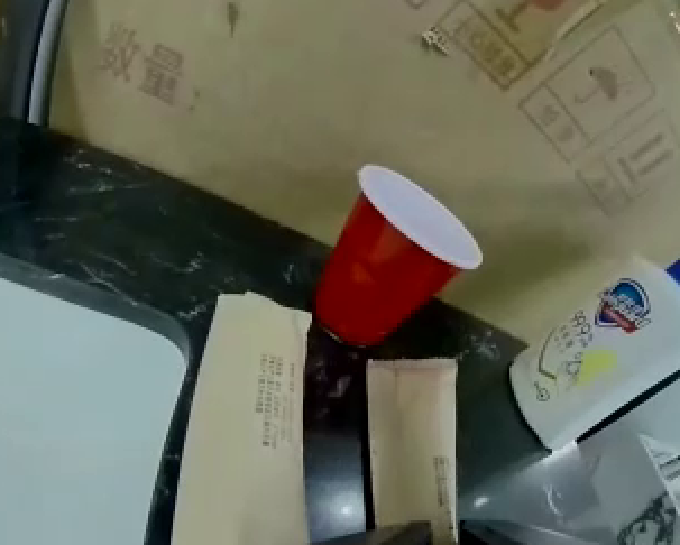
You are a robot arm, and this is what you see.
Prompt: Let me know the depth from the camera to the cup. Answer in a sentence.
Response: The camera sees the cup at a depth of 15.2 cm.

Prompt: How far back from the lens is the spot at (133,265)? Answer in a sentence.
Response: Seen from the camera, the spot at (133,265) lies at a depth of 16.8 cm.

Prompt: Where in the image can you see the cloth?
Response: I don't see any cloth in this image.

